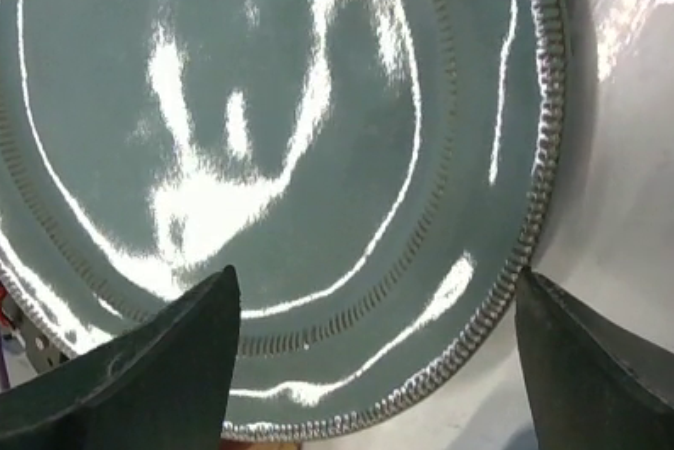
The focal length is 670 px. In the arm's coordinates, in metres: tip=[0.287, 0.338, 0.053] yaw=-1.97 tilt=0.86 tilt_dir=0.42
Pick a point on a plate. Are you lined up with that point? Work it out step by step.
Plate: pixel (238, 90)
Spot straight below the gripper: (459, 242)
Gap right in the picture ≈ -0.078 m
Gap up in the picture ≈ 0.031 m
Picture right, in the arm's axes = (cos(yaw), sin(yaw)) = (cos(-1.97), sin(-1.97)) = (-0.389, -0.921)
Picture up, in the arm's axes = (-sin(yaw), cos(yaw)) = (0.921, -0.389)
Move = gap right * picture right + gap up * picture up = -0.078 * (-0.389, -0.921) + 0.031 * (0.921, -0.389) = (0.059, 0.060) m
Target = tip + move = (0.287, 0.338) + (0.059, 0.060) = (0.346, 0.398) m
Length of the move = sqrt(0.059^2 + 0.060^2) = 0.084 m
Lined up (within 0.02 m)? 0.084 >= 0.02, so no
